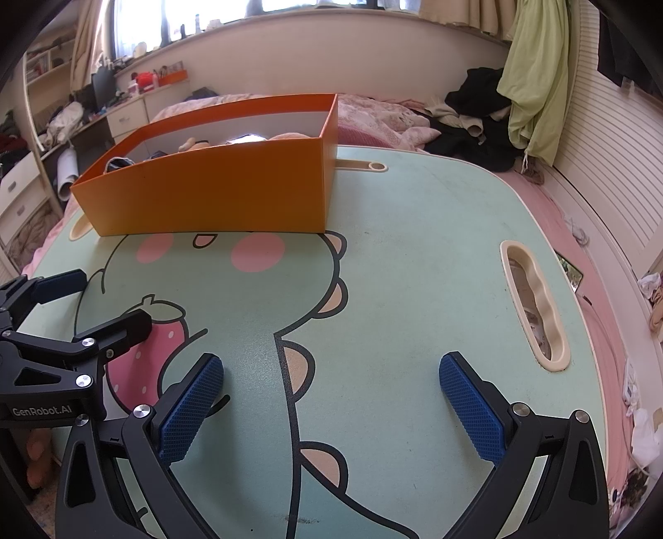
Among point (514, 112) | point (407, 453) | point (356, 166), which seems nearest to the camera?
point (407, 453)

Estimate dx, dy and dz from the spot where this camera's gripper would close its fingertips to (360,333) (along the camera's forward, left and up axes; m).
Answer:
(0.005, -0.012, 0.006)

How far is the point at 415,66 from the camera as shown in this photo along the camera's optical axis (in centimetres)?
89.3

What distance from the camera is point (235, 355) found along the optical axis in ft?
0.419

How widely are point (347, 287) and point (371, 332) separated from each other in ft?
0.104

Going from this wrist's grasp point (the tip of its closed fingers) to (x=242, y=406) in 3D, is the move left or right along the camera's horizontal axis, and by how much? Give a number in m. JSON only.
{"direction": "left", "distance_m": 0.048}

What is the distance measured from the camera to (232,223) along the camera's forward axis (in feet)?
0.615

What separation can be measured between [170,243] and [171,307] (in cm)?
7.0

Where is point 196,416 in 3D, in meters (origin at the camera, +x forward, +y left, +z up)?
(0.079, 0.055, -0.055)

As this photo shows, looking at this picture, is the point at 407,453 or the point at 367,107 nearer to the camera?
the point at 407,453

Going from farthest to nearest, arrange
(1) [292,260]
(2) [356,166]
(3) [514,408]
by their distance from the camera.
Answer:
1. (2) [356,166]
2. (1) [292,260]
3. (3) [514,408]

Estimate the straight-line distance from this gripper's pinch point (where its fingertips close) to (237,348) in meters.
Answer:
0.056

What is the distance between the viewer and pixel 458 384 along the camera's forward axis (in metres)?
0.095

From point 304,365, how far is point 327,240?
9.0 centimetres

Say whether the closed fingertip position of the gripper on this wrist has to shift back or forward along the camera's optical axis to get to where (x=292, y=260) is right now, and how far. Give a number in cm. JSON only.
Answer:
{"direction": "forward", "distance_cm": 4.0}

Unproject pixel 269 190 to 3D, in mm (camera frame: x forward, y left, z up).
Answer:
(165, 45, 59)

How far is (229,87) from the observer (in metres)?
0.980

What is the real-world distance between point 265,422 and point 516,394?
0.138 m

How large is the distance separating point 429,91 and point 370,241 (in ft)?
4.222

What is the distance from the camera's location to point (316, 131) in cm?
25.5

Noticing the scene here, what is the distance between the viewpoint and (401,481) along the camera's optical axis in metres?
0.087

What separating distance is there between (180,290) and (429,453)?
17.9 centimetres

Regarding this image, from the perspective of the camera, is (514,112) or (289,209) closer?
(289,209)

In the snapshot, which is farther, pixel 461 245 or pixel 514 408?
pixel 461 245

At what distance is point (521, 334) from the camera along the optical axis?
13.1 centimetres

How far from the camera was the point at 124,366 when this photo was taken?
0.378ft

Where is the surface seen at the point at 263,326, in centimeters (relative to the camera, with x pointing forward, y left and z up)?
(13.9, 4.1, -2.8)
